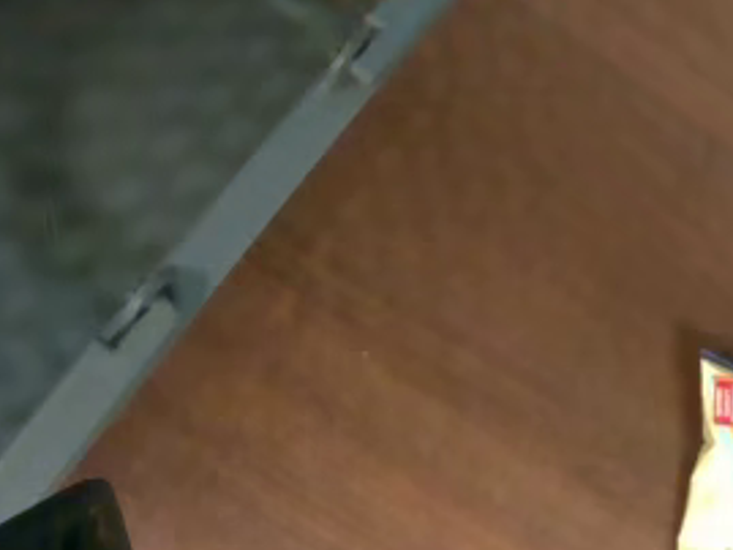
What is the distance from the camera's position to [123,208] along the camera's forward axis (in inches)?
20.71

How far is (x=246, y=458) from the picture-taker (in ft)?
1.748

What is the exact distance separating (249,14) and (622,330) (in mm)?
312

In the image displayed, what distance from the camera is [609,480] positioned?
1.818 feet

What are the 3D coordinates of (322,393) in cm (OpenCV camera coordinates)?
(-2.3, 6.9, 54.5)

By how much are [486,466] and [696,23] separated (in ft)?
1.219

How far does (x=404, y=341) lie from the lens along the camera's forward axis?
0.558 m

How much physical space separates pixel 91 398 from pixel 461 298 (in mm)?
339

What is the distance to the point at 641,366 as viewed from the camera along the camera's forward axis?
22.57 inches

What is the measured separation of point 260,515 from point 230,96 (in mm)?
241

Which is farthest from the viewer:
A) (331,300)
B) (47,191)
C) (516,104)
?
(516,104)

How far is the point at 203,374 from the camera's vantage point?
21.26 inches

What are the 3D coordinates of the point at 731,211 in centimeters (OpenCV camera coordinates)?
(26.5, -4.6, 60.8)

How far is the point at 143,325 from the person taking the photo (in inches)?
10.50

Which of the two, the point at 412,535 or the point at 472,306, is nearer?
the point at 412,535

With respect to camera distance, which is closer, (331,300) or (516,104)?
(331,300)

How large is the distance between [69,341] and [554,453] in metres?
0.282

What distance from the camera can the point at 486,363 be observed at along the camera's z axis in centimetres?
56.1

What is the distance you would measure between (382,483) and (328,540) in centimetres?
4.3

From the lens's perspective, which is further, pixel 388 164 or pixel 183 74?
pixel 388 164

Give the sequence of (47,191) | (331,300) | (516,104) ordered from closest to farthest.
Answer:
1. (47,191)
2. (331,300)
3. (516,104)

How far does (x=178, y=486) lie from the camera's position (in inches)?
20.68

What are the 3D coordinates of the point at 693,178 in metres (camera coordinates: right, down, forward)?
(0.236, -0.069, 0.609)
